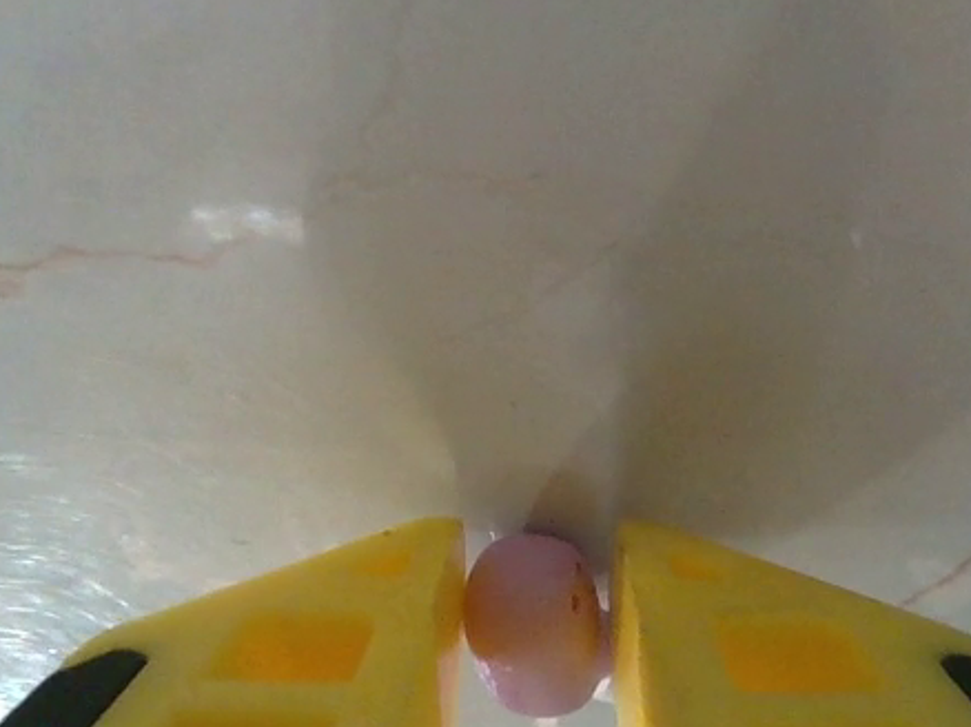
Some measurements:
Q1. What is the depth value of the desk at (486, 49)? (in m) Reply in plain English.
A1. The desk at (486, 49) lies at roughly 0.065 m from the camera.

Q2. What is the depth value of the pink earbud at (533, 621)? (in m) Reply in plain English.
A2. The pink earbud at (533, 621) lies at roughly 0.089 m from the camera.

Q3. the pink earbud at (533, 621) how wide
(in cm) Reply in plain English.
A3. The physical width of the pink earbud at (533, 621) comes out to 1.5 cm.

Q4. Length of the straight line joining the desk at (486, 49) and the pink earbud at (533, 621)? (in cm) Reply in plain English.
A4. The segment joining the desk at (486, 49) and the pink earbud at (533, 621) has a length of 5.8 cm.

